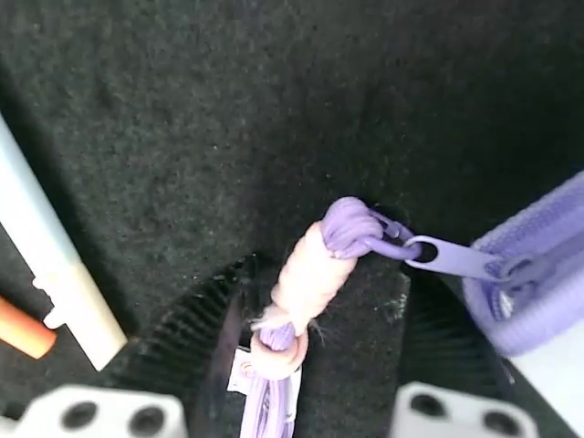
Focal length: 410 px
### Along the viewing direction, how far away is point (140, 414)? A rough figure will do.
7 centimeters.

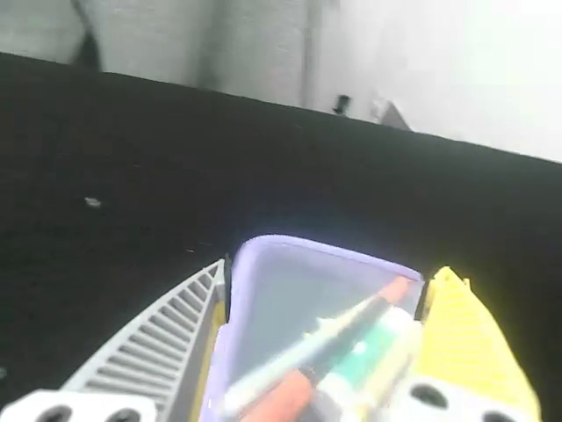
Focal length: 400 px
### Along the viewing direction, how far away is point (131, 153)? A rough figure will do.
31 centimeters.

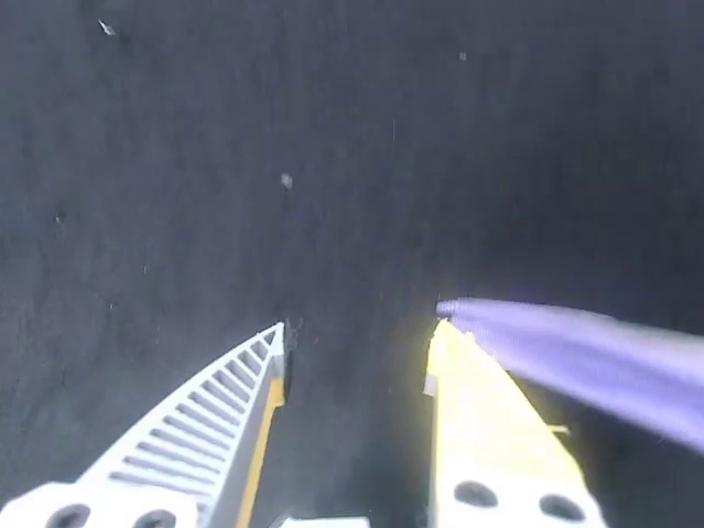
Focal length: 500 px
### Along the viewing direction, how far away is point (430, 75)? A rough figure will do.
27 centimeters.

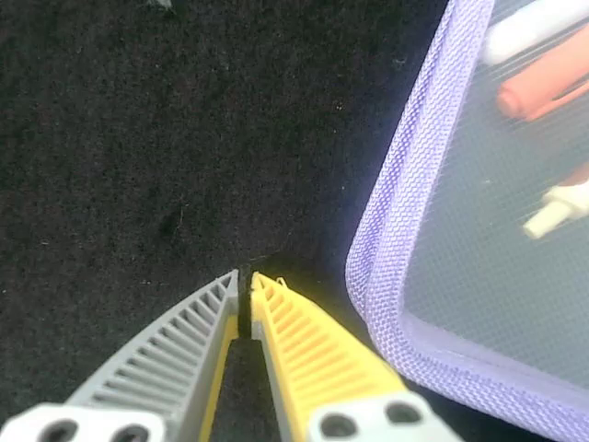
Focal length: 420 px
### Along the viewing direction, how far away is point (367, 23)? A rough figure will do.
14 centimeters.

